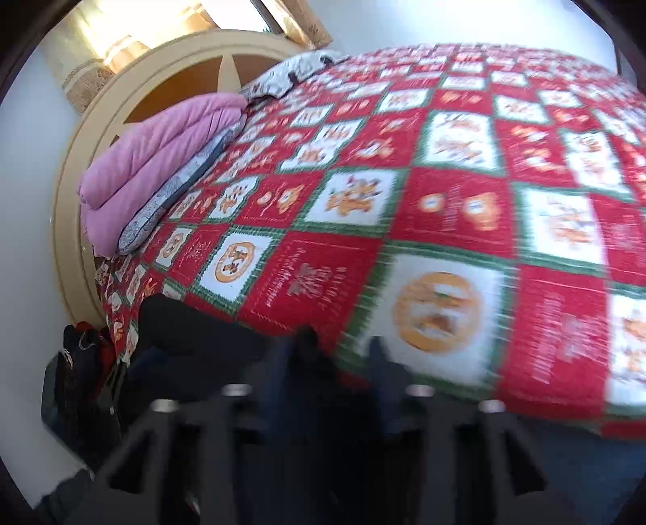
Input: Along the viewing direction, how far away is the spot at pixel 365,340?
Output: Maybe 5.6 inches.
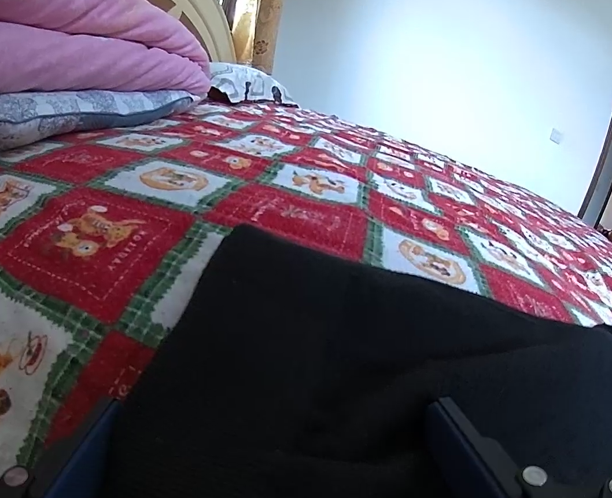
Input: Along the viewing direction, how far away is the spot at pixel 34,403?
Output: Maybe 3.5 inches.
